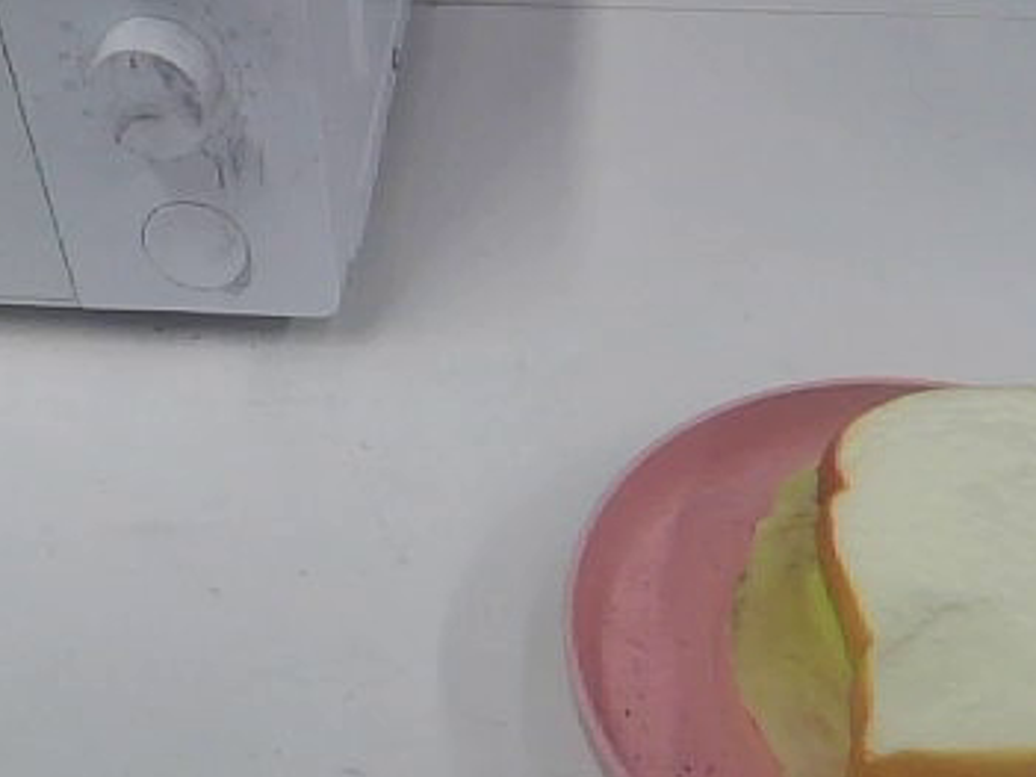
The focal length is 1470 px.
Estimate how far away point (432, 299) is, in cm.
55.3
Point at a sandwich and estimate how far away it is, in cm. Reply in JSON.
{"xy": [1002, 666], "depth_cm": 37.5}
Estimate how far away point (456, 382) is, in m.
0.523
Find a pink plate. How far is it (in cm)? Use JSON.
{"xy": [680, 748], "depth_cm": 42.0}
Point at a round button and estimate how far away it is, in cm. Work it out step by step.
Pixel: (196, 243)
Edge pixels: (143, 245), (246, 245)
Span in pixels = 246 − 143 = 103 px
True span ≈ 3.5 cm
Depth = focal length × true span / span in pixels = 1470 × 3.5 / 103 = 50.0 cm
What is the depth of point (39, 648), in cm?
44.9
